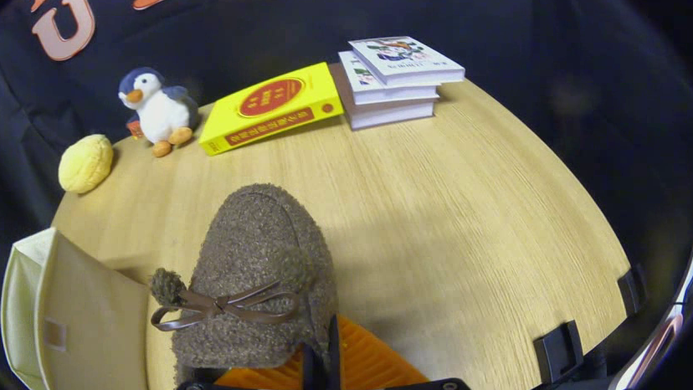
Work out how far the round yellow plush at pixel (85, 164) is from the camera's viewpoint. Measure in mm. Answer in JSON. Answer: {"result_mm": 411}
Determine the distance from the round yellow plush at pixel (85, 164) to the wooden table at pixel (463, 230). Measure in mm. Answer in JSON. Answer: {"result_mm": 755}
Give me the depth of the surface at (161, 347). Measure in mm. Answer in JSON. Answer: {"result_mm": 235}
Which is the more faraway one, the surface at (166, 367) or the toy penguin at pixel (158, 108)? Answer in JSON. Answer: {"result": "toy penguin at pixel (158, 108)"}
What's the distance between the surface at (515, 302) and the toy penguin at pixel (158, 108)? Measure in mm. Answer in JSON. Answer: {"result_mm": 700}
